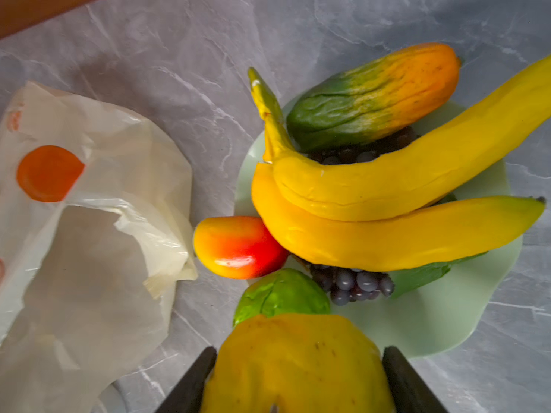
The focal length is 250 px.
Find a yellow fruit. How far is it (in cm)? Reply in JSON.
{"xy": [296, 388], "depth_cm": 6.5}
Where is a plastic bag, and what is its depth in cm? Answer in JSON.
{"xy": [63, 155], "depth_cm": 26.9}
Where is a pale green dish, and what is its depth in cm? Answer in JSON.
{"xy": [423, 322], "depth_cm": 20.3}
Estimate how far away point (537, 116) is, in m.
0.119
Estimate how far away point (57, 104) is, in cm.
29.1
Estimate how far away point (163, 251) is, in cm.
27.0
